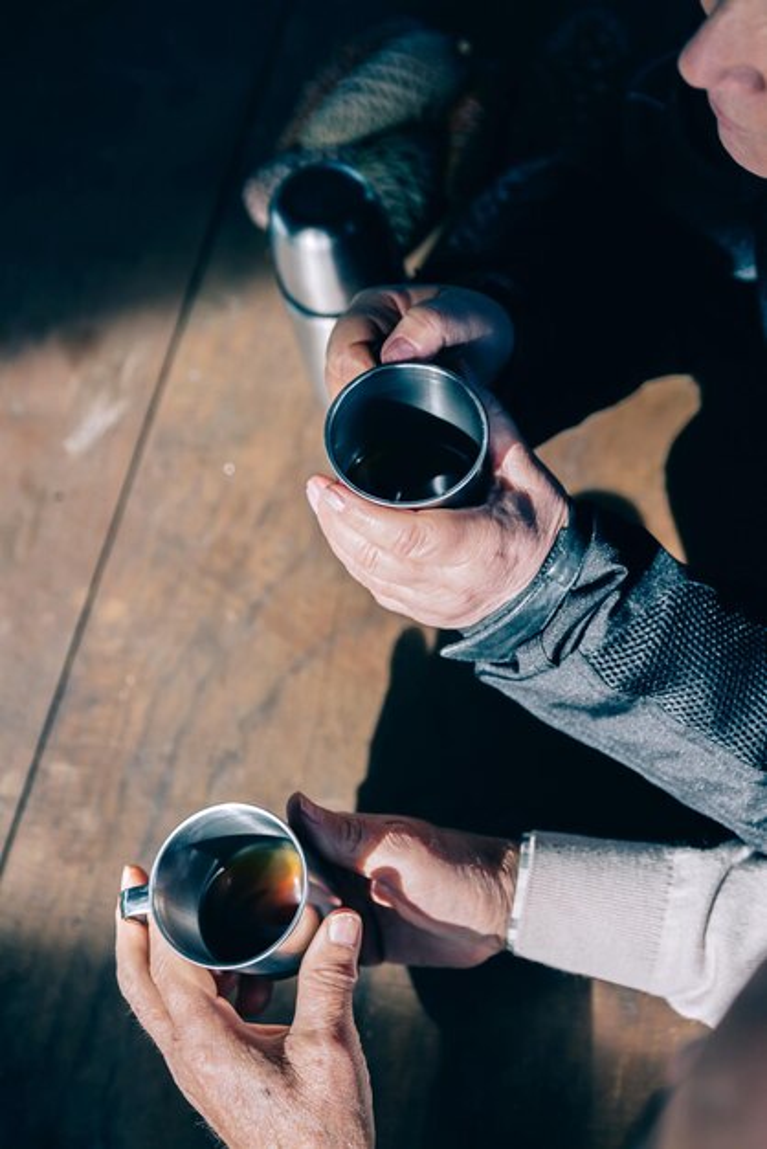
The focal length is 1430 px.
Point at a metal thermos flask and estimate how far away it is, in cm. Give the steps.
Pixel: (327, 252)
Endpoints: (322, 399), (333, 162)
Apparent span = √((333 − 322)² + (399 − 162)²) = 237 px
True span ≈ 14.2 cm
Depth = focal length × true span / apparent span = 1430 × 14.2 / 237 = 85.7 cm
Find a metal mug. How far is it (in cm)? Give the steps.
Pixel: (213, 865)
Endpoints: (151, 872), (336, 907)
Apparent span = √((336 − 151)² + (907 − 872)²) = 188 px
True span ≈ 9.1 cm
Depth = focal length × true span / apparent span = 1430 × 9.1 / 188 = 69.2 cm
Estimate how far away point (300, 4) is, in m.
1.12
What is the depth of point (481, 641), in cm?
72.1
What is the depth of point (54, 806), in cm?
92.3
